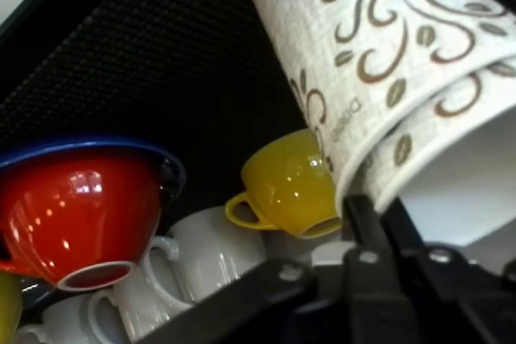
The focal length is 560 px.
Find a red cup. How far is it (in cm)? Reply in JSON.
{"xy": [78, 217], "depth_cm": 30.1}
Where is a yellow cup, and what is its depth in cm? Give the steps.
Pixel: (288, 186)
Endpoints: (262, 148), (291, 235)
Apparent size = √((291 - 262)² + (235 - 148)²) = 92 px
Actual size ≈ 6.8 cm
Distance = focal length · actual size / apparent size = 560 · 6.8 / 92 = 41.4 cm
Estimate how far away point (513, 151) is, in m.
0.197
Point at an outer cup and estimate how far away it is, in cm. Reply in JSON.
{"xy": [377, 16], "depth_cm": 17.0}
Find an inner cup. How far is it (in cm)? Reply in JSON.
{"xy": [509, 154], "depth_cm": 19.8}
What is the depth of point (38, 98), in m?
0.269
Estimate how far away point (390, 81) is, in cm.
15.9
